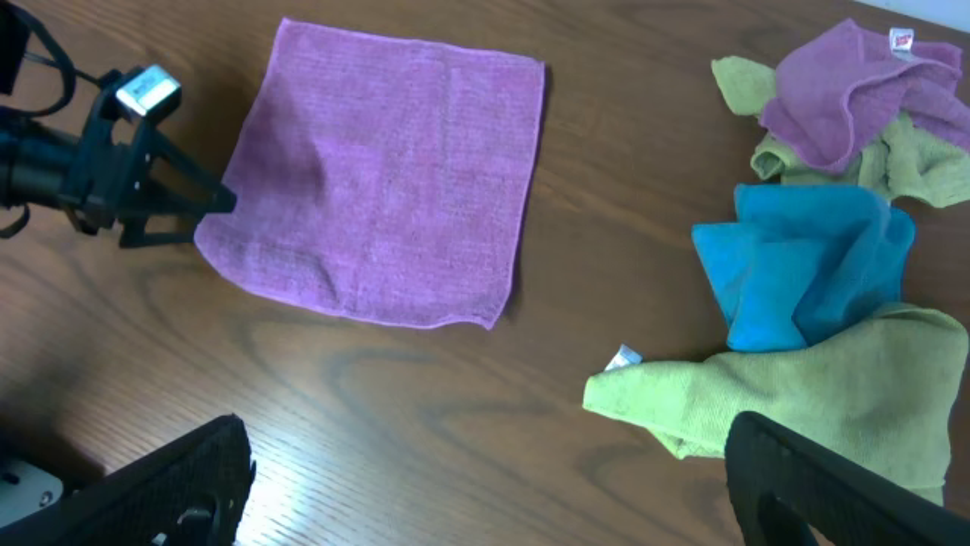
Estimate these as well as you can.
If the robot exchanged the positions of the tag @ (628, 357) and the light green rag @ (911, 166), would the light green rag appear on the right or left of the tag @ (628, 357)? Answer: left
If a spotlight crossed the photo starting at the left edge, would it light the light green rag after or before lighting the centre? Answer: after
